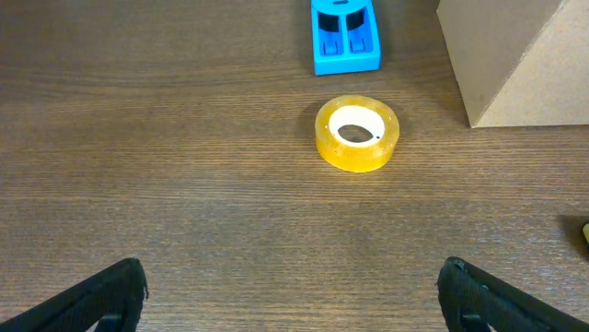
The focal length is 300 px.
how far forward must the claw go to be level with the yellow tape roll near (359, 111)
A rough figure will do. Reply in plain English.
The remaining forward travel before the fingers are even with the yellow tape roll near (359, 111) is 5 inches.

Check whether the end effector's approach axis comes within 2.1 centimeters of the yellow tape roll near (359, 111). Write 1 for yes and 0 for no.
0

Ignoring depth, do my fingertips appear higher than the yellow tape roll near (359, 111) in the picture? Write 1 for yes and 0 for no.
0.

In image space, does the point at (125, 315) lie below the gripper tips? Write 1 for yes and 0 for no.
1.

